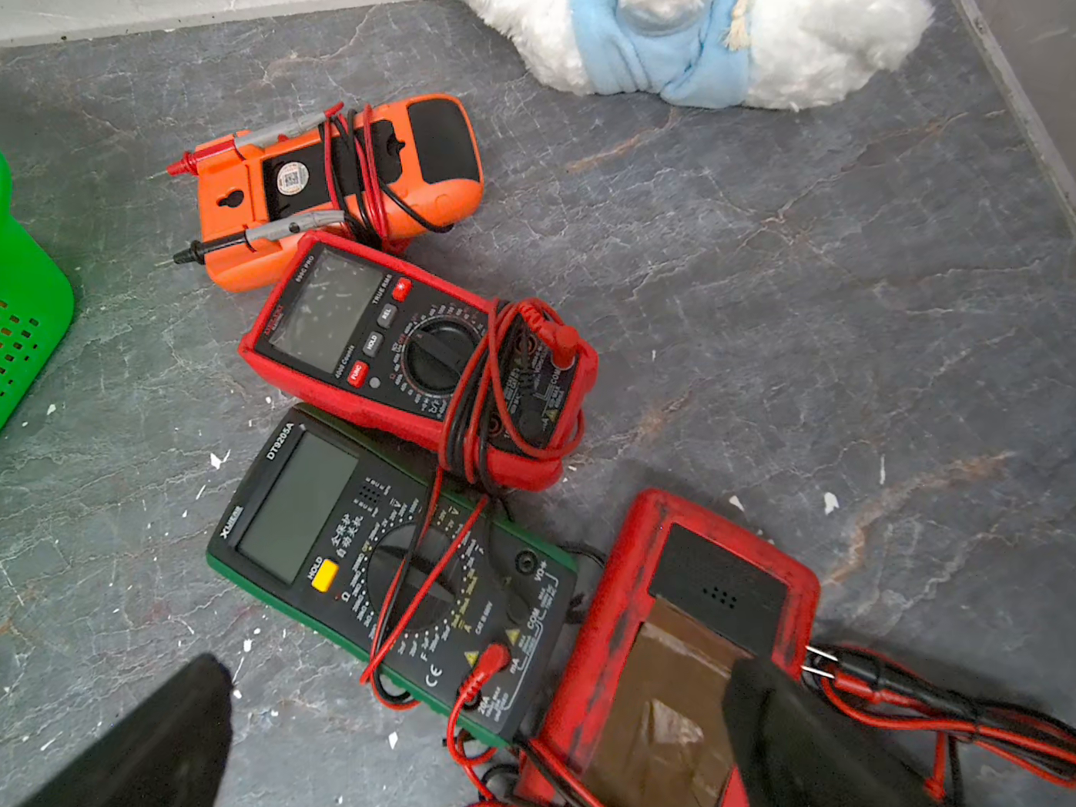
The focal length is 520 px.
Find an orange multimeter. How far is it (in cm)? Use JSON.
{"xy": [272, 191], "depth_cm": 30.5}
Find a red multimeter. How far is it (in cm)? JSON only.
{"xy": [370, 338], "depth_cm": 25.4}
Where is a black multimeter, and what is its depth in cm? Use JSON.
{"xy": [313, 537], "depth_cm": 24.6}
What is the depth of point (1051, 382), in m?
0.279
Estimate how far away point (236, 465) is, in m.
0.290
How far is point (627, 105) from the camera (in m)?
0.356
